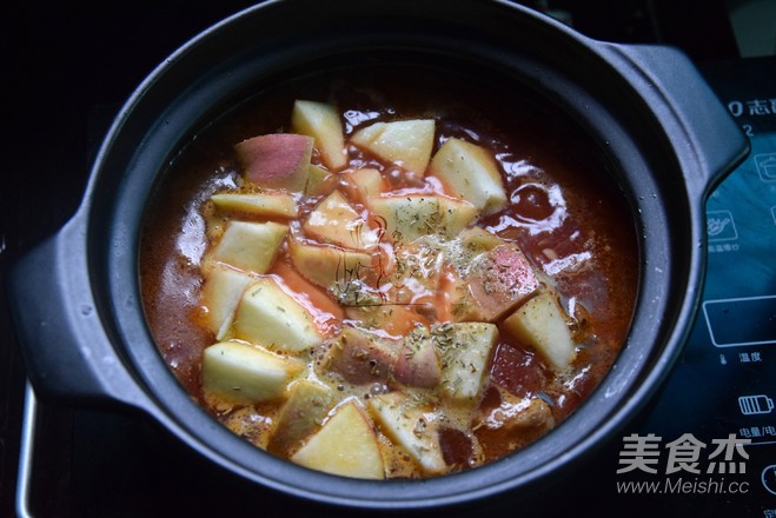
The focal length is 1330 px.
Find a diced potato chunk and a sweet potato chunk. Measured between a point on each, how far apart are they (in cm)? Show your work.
Diced potato chunk: at (422, 216), depth ≈ 56.7 cm
Sweet potato chunk: at (277, 160), depth ≈ 57.5 cm
Gap across the image ≈ 6.7 cm
Depth gap = 57.5 − 56.7 = 0.8 cm
Total distance = √(gap across the image² + depth gap²) = √(6.7² + 0.8²) = 6.7 cm
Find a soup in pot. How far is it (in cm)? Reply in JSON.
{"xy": [388, 272], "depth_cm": 55.6}
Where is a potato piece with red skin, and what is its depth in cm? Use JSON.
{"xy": [493, 285], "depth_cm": 54.8}
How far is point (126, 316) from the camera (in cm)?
51.4
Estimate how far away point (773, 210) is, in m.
0.61
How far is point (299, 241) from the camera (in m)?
0.56
